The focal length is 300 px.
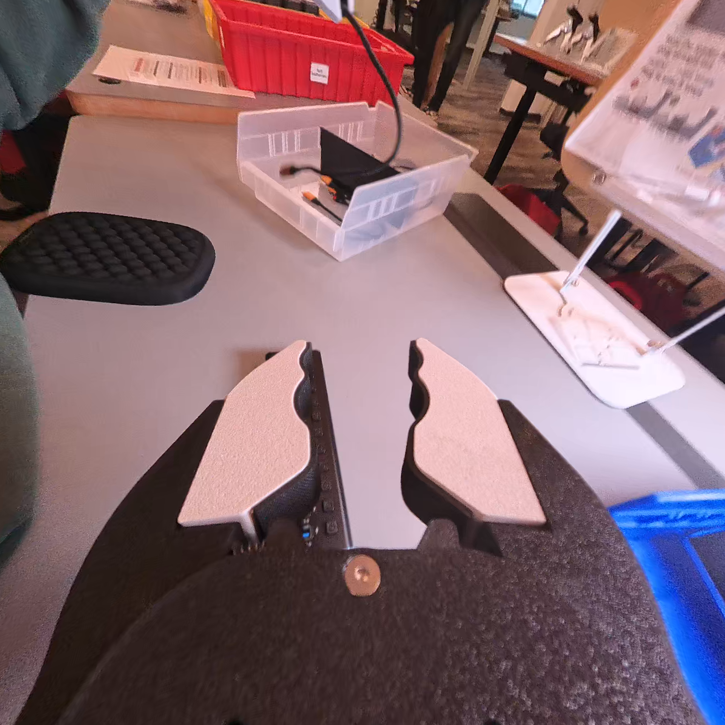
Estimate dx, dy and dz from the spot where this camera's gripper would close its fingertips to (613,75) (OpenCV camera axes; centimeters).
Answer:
(25.5, -28.3, 16.4)

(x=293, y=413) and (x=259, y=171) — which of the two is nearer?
(x=293, y=413)

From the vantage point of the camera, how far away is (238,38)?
593mm

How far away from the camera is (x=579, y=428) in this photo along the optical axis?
1.059 feet

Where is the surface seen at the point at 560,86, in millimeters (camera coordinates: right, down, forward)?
(1024, -1425, 1570)

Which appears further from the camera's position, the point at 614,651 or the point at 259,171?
the point at 259,171

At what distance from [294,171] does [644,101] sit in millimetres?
431

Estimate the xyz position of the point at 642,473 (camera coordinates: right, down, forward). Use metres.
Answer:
(0.280, 0.111, 0.304)

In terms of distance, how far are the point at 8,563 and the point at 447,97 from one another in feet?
18.587

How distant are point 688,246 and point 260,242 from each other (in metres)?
0.459

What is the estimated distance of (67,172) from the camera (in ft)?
1.365

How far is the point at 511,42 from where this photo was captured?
1615 mm

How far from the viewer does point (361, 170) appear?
18.39 inches

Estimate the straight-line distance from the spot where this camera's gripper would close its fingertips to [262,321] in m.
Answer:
0.215

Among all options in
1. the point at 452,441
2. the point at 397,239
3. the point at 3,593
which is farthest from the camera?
the point at 397,239

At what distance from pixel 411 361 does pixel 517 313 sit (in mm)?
359

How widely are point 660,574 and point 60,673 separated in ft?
1.227

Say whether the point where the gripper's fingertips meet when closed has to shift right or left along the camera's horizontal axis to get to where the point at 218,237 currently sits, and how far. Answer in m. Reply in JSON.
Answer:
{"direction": "left", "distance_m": 0.187}

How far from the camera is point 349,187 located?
0.498m

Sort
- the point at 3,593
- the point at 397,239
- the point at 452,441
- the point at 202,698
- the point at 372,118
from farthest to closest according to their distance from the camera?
1. the point at 372,118
2. the point at 397,239
3. the point at 3,593
4. the point at 452,441
5. the point at 202,698

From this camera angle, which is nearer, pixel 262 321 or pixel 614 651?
pixel 614 651

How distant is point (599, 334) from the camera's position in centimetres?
40.3

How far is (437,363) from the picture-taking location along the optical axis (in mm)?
110

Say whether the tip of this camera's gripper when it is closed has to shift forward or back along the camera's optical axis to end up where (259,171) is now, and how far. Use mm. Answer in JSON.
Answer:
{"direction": "forward", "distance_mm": 270}

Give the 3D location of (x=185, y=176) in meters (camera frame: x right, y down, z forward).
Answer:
(-0.271, -0.285, 0.465)

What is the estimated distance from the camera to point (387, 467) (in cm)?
25.9

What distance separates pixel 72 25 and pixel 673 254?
2.679 metres
